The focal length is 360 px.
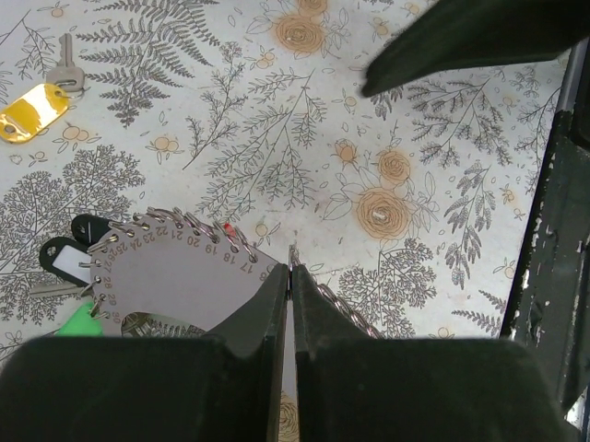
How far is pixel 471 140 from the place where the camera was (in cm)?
29.6

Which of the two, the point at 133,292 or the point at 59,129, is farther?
the point at 59,129

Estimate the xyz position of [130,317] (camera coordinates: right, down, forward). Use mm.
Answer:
(-94, 51, 200)

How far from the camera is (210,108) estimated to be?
265mm

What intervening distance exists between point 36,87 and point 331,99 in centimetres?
20.9

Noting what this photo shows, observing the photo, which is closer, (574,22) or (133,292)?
(574,22)

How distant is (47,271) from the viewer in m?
0.21

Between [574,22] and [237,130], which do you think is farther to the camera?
[237,130]

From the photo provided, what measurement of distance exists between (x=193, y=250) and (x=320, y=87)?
0.18 meters

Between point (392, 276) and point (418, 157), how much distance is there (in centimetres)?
10.0

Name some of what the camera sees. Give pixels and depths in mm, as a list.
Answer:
- grey numbered fan plate (175, 276): 186 mm
- green tag (78, 322): 195 mm

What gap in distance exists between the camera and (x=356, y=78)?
297 millimetres

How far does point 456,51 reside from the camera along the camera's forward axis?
96 millimetres

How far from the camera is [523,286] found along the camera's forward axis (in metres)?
0.26

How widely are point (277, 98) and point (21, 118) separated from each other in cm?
17.4

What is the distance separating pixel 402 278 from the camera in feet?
0.81

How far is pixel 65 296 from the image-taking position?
208mm

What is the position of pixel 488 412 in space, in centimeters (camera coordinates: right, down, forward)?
(1.6, 1.6, 3.0)
